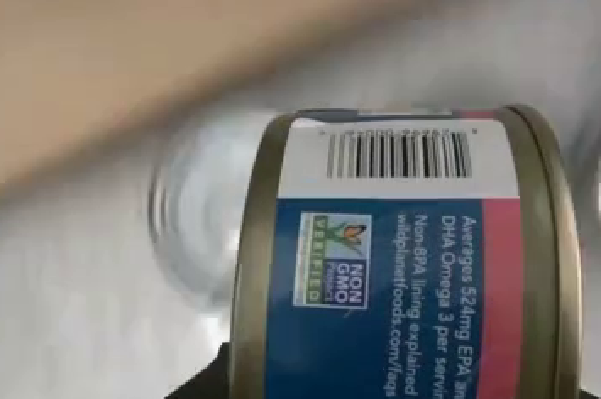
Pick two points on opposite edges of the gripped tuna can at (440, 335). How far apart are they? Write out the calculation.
Real size: about 4.3 cm
Edge pixels: (233, 331), (577, 339)
Apparent size = sqrt((577 - 233)^2 + (339 - 331)^2) = 344 px
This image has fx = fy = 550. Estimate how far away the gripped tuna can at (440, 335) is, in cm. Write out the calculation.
Distance from the camera = focal length * real size / apparent size = 550 * 4.3 / 344 = 6.9 cm
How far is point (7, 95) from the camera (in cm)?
19.5
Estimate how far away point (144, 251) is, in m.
0.250
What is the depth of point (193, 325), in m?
0.252
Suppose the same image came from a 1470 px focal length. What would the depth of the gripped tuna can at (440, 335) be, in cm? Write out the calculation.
Distance from the camera = focal length * real size / apparent size = 1470 * 4.3 / 344 = 18.4 cm
